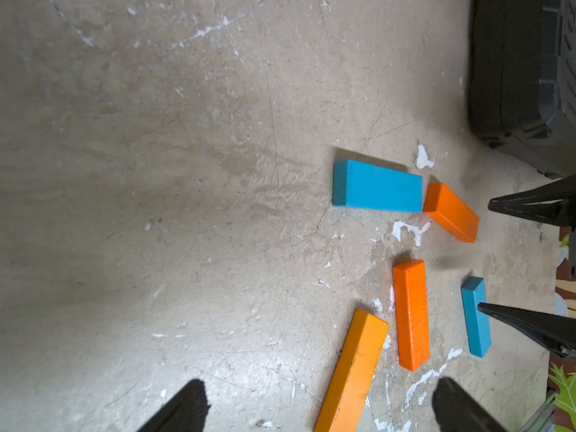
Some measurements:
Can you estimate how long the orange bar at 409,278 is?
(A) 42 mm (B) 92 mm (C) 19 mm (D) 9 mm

(B)

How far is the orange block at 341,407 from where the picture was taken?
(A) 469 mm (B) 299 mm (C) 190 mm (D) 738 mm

(C)

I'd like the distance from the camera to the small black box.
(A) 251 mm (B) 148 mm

(A)

